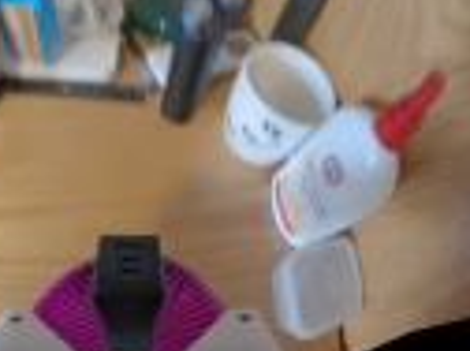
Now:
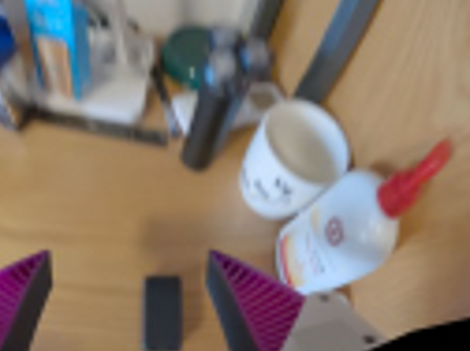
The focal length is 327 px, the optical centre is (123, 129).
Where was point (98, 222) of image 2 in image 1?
[85, 187]
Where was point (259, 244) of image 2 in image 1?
[252, 193]
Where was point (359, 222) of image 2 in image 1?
[358, 158]
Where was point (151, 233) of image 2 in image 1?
[140, 192]
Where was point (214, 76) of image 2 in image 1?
[191, 20]
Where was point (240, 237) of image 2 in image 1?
[232, 187]
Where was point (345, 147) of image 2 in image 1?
[329, 86]
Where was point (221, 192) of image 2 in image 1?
[206, 142]
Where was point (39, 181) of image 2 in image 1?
[18, 153]
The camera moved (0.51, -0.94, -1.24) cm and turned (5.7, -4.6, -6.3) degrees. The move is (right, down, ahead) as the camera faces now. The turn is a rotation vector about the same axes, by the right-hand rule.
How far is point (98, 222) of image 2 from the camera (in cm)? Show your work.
Same point in image 1: (85, 187)
Lens distortion: small
Corrected for the turn = (85, 187) rotated by (-5.7, 4.6, 6.3) degrees = (103, 218)
Parallax in x = 103 - 98 = 5 px, too small to triangulate
Depth by eye ~ 30.7 cm
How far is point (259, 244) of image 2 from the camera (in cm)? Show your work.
Same point in image 1: (252, 193)
Lens distortion: too large to triangulate
Depth by eye ~ 29.4 cm
